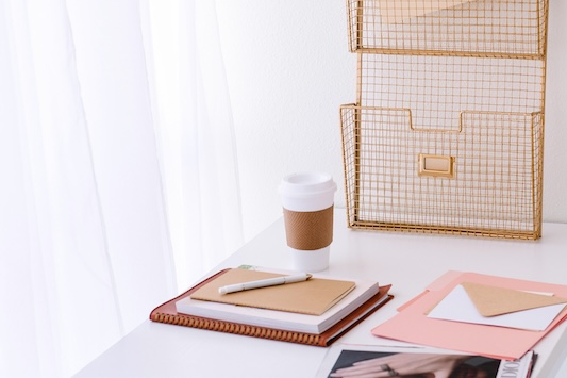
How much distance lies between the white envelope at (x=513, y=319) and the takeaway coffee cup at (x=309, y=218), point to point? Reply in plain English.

Around 0.36 meters, point to point.

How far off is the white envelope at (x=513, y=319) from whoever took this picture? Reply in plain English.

I'd estimate 1.97 meters.

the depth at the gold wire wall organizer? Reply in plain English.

Its depth is about 2.44 meters.

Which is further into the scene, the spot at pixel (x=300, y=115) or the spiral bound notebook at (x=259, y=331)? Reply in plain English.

The spot at pixel (x=300, y=115) lies farther out.

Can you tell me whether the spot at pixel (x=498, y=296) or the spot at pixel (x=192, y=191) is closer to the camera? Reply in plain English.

The spot at pixel (x=498, y=296), by the look of it.

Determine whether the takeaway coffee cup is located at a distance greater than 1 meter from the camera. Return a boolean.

True

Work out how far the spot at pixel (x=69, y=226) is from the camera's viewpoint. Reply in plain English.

I'd say 2.12 meters.

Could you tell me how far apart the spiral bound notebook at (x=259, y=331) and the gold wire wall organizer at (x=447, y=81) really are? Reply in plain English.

Around 0.67 meters, point to point.

